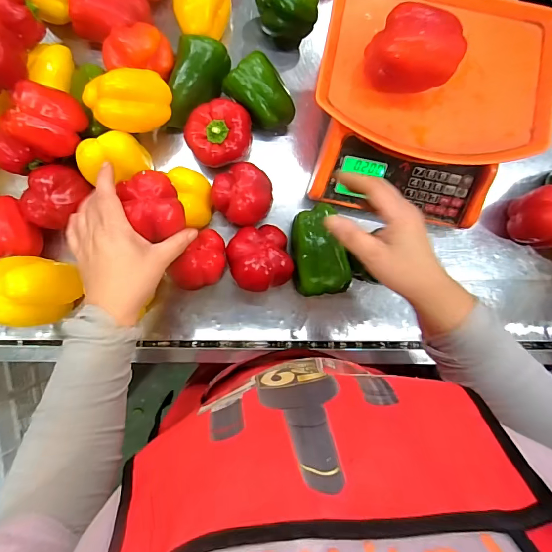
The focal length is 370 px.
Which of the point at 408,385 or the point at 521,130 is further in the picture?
the point at 521,130

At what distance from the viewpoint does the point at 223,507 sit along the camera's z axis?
21.1 centimetres

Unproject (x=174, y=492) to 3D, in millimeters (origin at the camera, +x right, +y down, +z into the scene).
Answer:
(-56, 114, 217)

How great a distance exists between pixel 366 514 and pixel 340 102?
0.395 meters

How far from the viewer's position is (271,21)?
492 millimetres

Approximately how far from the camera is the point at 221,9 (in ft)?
1.594

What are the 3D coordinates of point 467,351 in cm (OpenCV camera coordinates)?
(16.6, 6.1, 35.1)

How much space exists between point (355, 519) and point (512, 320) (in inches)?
18.76

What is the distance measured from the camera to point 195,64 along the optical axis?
0.461 metres

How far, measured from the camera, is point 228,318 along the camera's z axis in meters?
0.546

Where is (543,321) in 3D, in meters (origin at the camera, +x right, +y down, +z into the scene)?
(0.384, 0.059, 0.579)

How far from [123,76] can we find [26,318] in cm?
30.7

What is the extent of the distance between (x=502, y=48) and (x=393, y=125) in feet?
0.554

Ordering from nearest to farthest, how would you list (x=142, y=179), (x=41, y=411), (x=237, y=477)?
(x=237, y=477), (x=41, y=411), (x=142, y=179)

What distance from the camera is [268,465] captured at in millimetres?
228

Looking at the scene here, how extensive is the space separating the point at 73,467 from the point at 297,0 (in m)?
0.585

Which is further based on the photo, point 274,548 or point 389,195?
point 389,195

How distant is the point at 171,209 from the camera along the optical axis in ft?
1.285

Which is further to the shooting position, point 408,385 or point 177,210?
point 177,210

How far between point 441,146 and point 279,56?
0.288m

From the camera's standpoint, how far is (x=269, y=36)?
539 millimetres

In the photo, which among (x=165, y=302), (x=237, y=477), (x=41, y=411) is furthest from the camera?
(x=165, y=302)

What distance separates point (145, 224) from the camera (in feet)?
1.249
